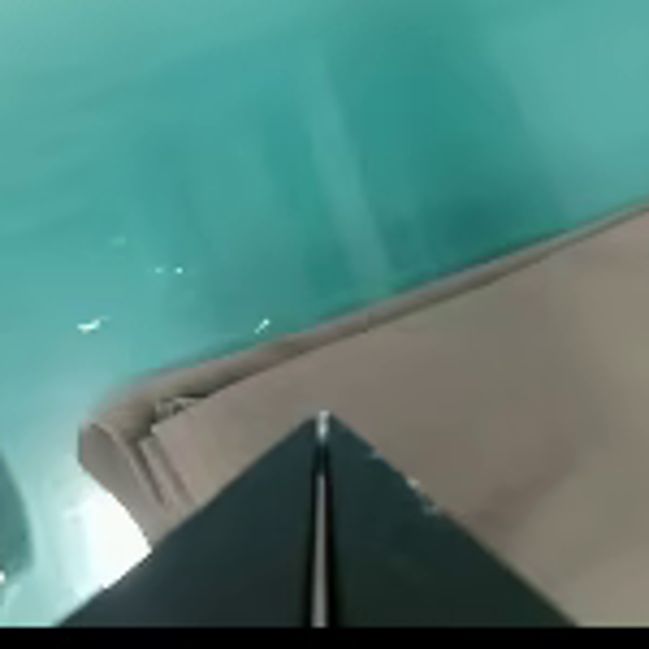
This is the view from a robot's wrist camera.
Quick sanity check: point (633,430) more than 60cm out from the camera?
no
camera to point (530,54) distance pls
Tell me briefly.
Estimated at 48.2cm.
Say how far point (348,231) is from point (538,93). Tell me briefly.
Close to 11.1cm.
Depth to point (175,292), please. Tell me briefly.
About 46.0cm.
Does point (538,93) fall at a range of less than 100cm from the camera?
yes
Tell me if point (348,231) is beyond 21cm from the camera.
yes
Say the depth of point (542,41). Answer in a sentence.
It's about 48.3cm away.
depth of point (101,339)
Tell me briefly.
Depth: 45.5cm.
